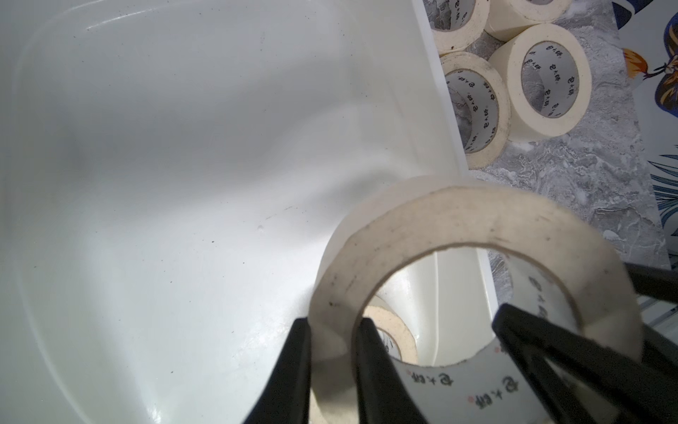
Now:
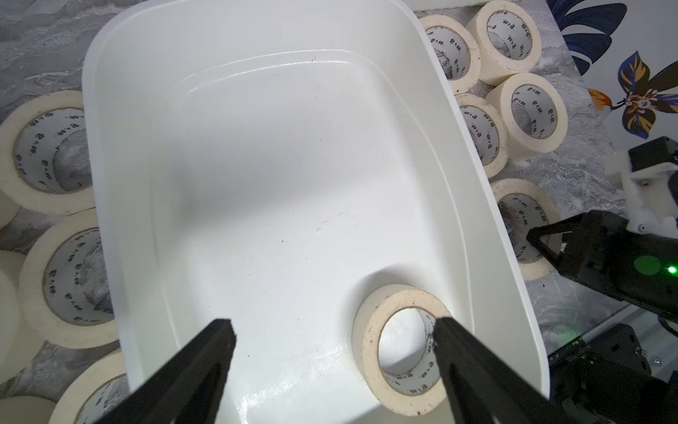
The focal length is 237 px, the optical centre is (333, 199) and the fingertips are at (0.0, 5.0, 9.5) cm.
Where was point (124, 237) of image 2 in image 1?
out of view
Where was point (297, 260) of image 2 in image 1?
[231, 264]
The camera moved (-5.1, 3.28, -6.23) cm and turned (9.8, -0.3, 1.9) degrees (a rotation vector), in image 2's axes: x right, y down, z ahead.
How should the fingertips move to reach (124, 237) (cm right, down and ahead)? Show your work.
In image 1: out of view, so can't triangulate
Depth by eye: about 17.9 cm
Right of the camera: about -15.8 cm
Down from the camera: about 2.7 cm
From the fingertips = (right, down, depth) - fingertips = (-15.8, 2.7, 17.9) - (0.0, 5.0, 9.5) = (-15.8, -2.3, 8.4) cm
Would closing now pinch that exact spot? no
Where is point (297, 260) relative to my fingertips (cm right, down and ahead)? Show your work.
In image 1: (231, 264)
Lens distortion: small
Corrected for the turn = (231, 264) rotated by (-9.8, 0.3, -1.9) degrees = (229, 314)
Shift in x = 229 - 297 = -68 px
Pixels from centre = 229 - 333 = -104 px
Depth = (focal length * move right - pixels from centre * move ahead) / shift = (237 * (-5.1) - (-104) * (-6.23)) / (-68) = (-1208.7 - 647.92) / (-68) = -1856.62 / (-68) = 27.3 cm
Right of the camera: about -4.2 cm
Down from the camera: about 6.6 cm
From the fingertips = (right, down, depth) - fingertips = (-4.2, 6.6, 27.3) - (0.0, 5.0, 9.5) = (-4.2, 1.6, 17.8) cm
Would closing now pinch that exact spot? no
